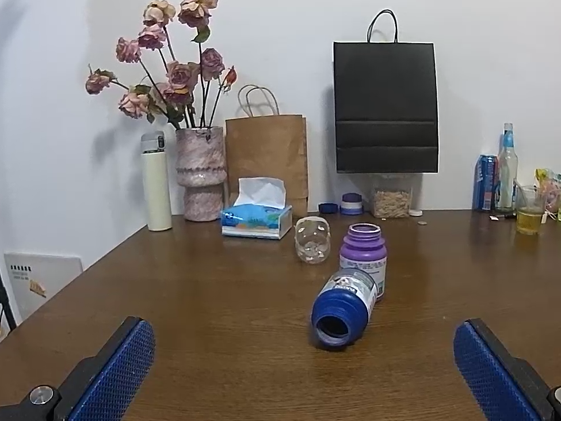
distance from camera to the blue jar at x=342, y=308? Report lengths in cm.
35 centimeters
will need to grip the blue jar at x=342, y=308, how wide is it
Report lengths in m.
0.06 meters
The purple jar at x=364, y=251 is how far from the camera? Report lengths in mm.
443 millimeters
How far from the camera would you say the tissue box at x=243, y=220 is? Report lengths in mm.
735 millimeters
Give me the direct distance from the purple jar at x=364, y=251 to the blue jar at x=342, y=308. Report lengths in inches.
4 inches
